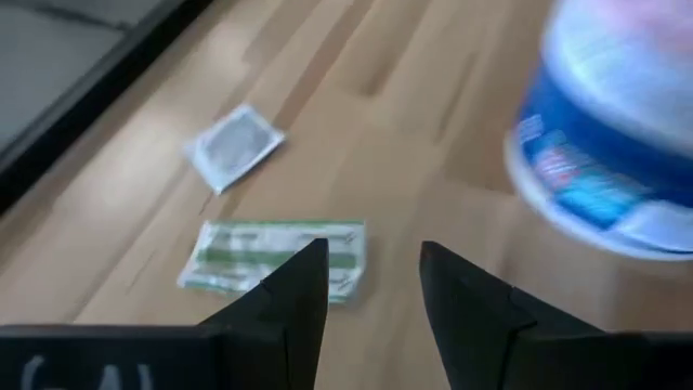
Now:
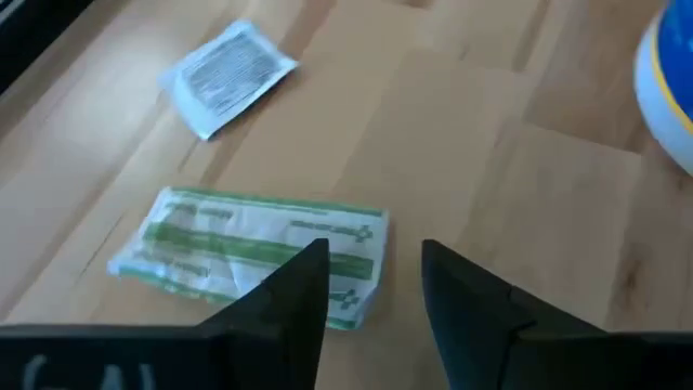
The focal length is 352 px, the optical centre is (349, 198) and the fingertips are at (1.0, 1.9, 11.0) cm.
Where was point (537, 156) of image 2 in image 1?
[448, 198]
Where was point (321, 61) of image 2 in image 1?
[302, 135]
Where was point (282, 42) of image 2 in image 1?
[274, 121]
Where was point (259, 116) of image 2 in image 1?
[259, 174]
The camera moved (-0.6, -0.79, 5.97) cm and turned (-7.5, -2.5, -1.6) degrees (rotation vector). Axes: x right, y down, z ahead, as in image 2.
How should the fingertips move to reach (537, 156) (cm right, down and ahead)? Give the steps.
Match in image 1: (448, 198)
Lens distortion: small
Without the rotation = (448, 198) rotated by (7.5, 2.5, 1.6) degrees = (466, 154)
Disparity in x = 466 - 537 = -71 px
Pixels from centre = 466 - 349 = 117 px
Depth = (focal length * move right - pixels from centre * move ahead) / disparity = (352 * (-0.6) - 117 * 5.97) / (-71) = (-211.2 - 698.49) / (-71) = -909.69 / (-71) = 12.8 cm
Right of the camera = (x - centre x) * depth / focal length = (537 - 349) * 12.8 / 352 = 6.8 cm
Down from the camera = (y - centre y) * depth / focal length = (156 - 198) * 12.8 / 352 = -1.5 cm
From the fingertips = (right, down, depth) - fingertips = (6.8, -1.5, 12.8) - (1.0, 1.9, 11.0) = (5.8, -3.4, 1.8) cm
If I closed now, would that point be between the fingertips? no
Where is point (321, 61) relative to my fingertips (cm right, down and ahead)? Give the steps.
Match in image 1: (302, 135)
Lens distortion: small, but there's too little parallax to triangulate reliably
Depth by eye ~ 16.2 cm
Right of the camera = (x - centre x) * depth / focal length = (321 - 349) * 16.2 / 352 = -1.3 cm
Down from the camera = (y - centre y) * depth / focal length = (61 - 198) * 16.2 / 352 = -6.3 cm
From the fingertips = (right, down, depth) - fingertips = (-1.3, -6.3, 16.2) - (1.0, 1.9, 11.0) = (-2.3, -8.2, 5.2) cm
If I closed now, would that point be between the fingertips? no
